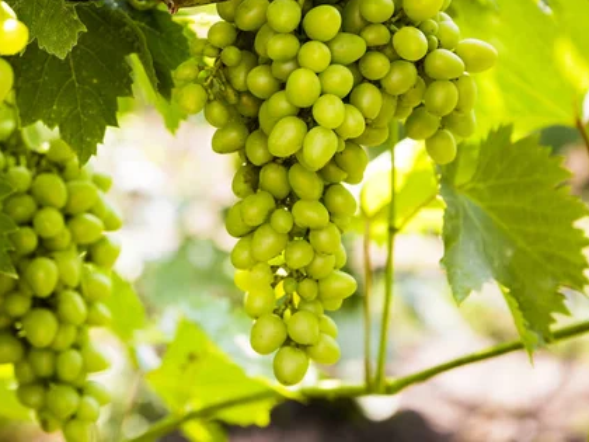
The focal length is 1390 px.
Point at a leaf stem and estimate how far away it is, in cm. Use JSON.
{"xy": [389, 256], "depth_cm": 86.2}
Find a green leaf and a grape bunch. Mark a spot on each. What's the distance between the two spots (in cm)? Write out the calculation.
Green leaf: at (515, 230), depth ≈ 84.9 cm
Grape bunch: at (330, 100), depth ≈ 62.8 cm
Offset in the image plane ≈ 15.4 cm
Depth offset = 84.9 - 62.8 = 22.1 cm
Total distance = sqrt(offset in the image plane^2 + depth offset^2) = sqrt(15.4^2 + 22.1^2) = 26.9 cm
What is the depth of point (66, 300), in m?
0.840
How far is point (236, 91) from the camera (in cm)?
66.4
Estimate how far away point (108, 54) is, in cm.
77.7
